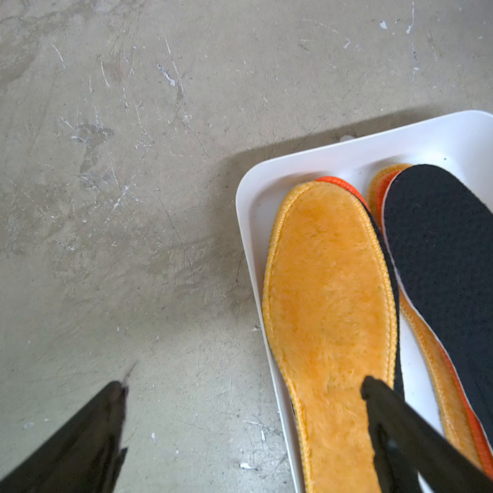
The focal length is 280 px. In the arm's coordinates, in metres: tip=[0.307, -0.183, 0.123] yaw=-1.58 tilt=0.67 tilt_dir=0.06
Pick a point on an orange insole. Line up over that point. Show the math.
Orange insole: at (326, 299)
Going straight down, the gripper lands at: (257, 346)
Offset right in the image: about 0.045 m
Offset up in the image: about 0.032 m
Image right, in the arm's axes = (cos(yaw), sin(yaw)) = (cos(-1.58), sin(-1.58)) = (-0.009, -1.000)
Image up, in the arm's axes = (-sin(yaw), cos(yaw)) = (1.000, -0.009)
Move = offset right * image right + offset up * image up = 0.045 * (-0.009, -1.000) + 0.032 * (1.000, -0.009) = (0.032, -0.045) m
New position = tip + move = (0.307, -0.183) + (0.032, -0.045) = (0.339, -0.228) m
Distance to move = sqrt(0.032^2 + (-0.045)^2) = 0.055 m
Lined up already (within 0.02 m)? 0.055 >= 0.02, so no
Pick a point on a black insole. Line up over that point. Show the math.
Black insole: at (476, 299)
Going straight down, the gripper lands at: (257, 346)
Offset right in the image: about 0.142 m
Offset up in the image: about 0.032 m
Image right, in the arm's axes = (cos(yaw), sin(yaw)) = (cos(-1.58), sin(-1.58)) = (-0.009, -1.000)
Image up, in the arm's axes = (-sin(yaw), cos(yaw)) = (1.000, -0.009)
Move = offset right * image right + offset up * image up = 0.142 * (-0.009, -1.000) + 0.032 * (1.000, -0.009) = (0.031, -0.142) m
New position = tip + move = (0.307, -0.183) + (0.031, -0.142) = (0.338, -0.325) m
Distance to move = sqrt(0.031^2 + (-0.142)^2) = 0.145 m
Lined up already (within 0.02 m)? 0.145 >= 0.02, so no
